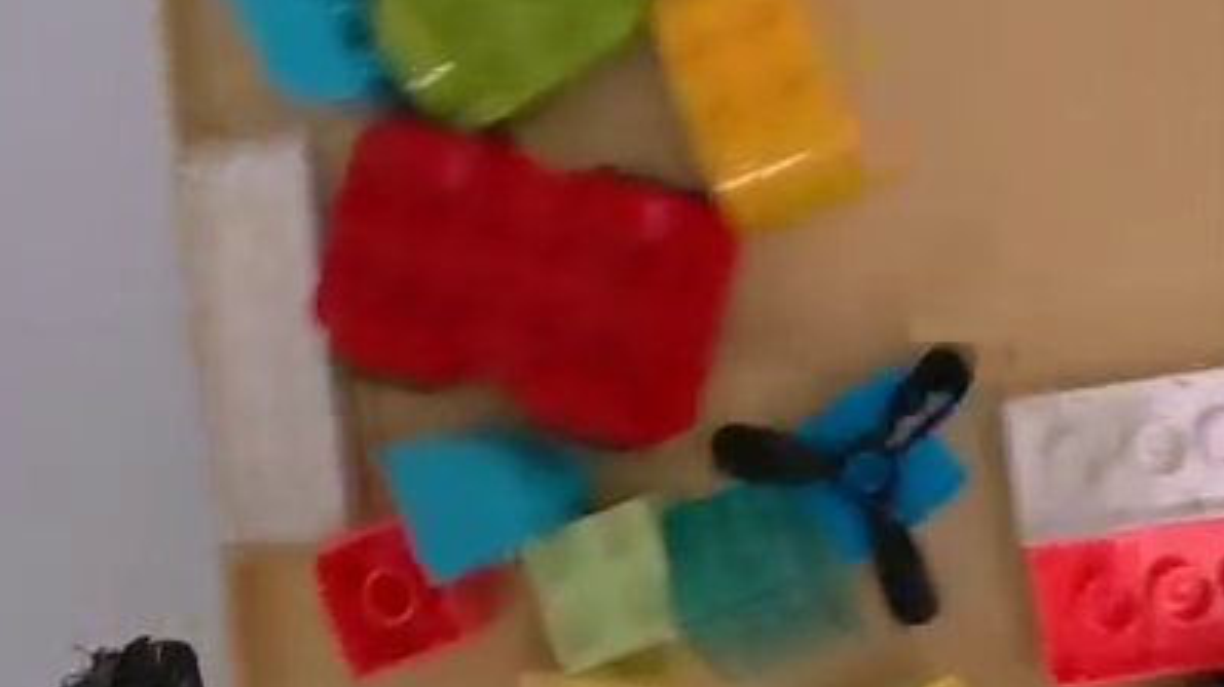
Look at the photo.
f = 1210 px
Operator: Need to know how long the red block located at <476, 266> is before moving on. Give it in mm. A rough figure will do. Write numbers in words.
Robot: ninety-six millimetres
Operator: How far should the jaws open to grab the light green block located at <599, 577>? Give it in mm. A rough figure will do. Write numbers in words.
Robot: thirty millimetres
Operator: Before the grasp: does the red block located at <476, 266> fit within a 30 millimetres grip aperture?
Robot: no
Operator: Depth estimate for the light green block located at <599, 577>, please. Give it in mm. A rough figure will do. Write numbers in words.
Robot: two hundred seventy-two millimetres
